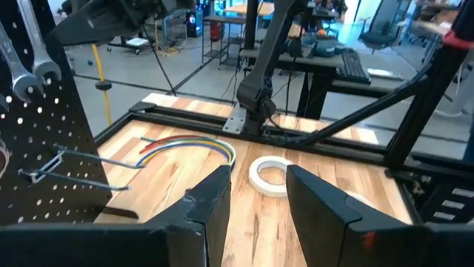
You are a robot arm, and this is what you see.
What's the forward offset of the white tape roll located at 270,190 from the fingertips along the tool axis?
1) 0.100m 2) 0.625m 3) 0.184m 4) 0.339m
4
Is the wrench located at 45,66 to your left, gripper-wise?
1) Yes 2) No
1
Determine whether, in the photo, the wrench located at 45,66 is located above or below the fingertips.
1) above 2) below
1
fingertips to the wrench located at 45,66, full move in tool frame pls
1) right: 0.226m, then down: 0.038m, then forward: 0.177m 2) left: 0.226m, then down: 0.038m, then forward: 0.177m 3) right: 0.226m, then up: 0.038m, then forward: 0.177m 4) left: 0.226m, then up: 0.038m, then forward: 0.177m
4
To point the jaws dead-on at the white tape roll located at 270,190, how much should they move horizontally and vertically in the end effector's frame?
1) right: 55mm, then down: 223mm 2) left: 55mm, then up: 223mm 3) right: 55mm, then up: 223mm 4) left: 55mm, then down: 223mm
1
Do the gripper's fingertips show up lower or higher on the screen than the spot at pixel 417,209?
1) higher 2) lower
1
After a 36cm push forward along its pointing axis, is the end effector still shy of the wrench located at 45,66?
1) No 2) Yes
1
